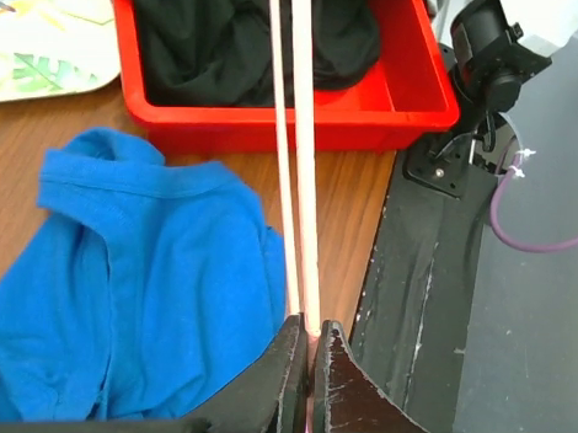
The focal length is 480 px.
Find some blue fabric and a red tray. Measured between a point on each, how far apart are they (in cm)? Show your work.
Blue fabric: pixel (143, 297), depth ≈ 34.2 cm
Red tray: pixel (405, 100), depth ≈ 50.4 cm
Difference across the image ≈ 28.3 cm
Depth difference = 50.4 − 34.2 = 16.2 cm
Total distance = √(difference across the image² + depth difference²) = √(28.3² + 16.2²) = 32.6 cm
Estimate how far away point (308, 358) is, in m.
0.11
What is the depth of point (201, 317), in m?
0.35
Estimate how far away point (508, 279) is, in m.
0.50
